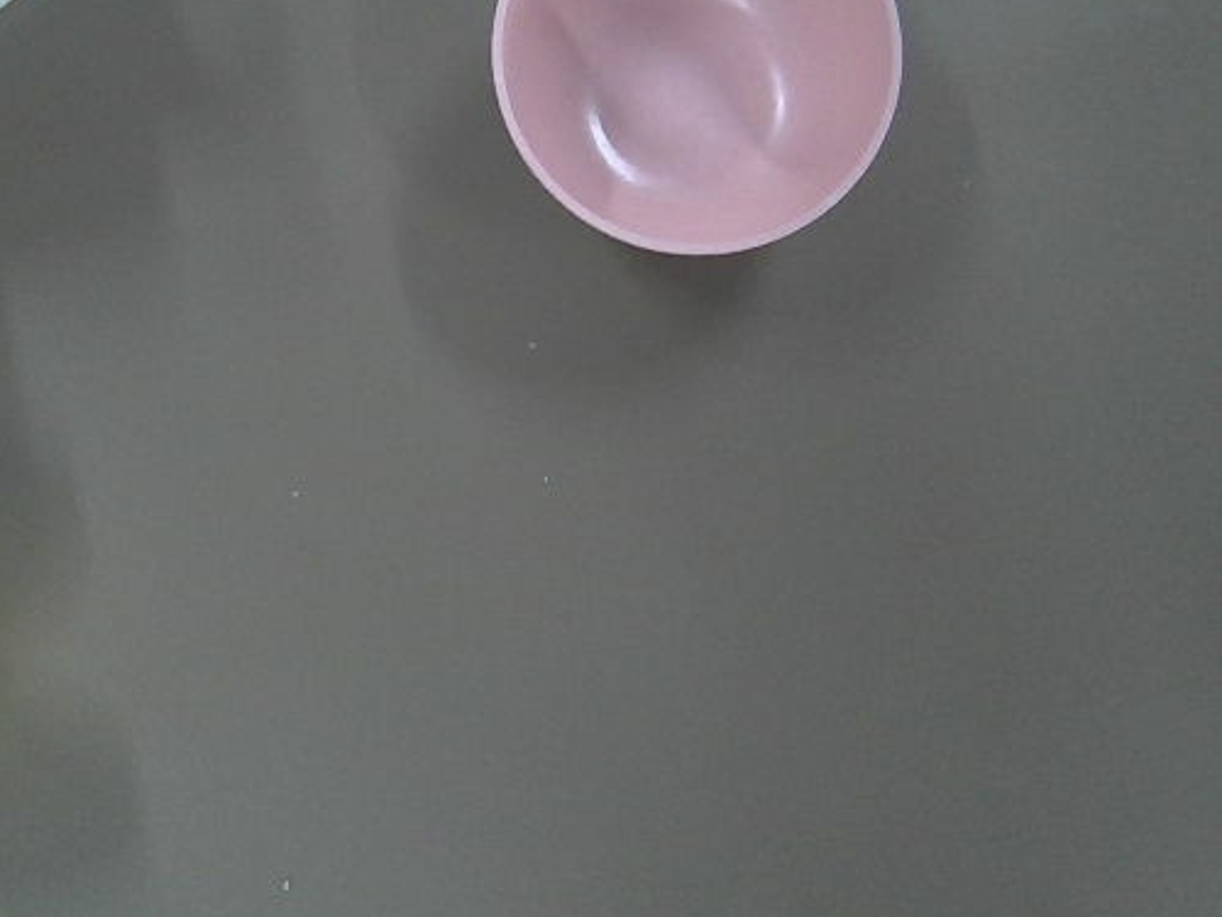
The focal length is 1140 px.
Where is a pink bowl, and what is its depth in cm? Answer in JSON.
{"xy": [695, 28], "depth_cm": 42.6}
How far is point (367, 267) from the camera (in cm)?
43.7
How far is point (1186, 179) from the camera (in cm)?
43.9
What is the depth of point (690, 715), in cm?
40.8
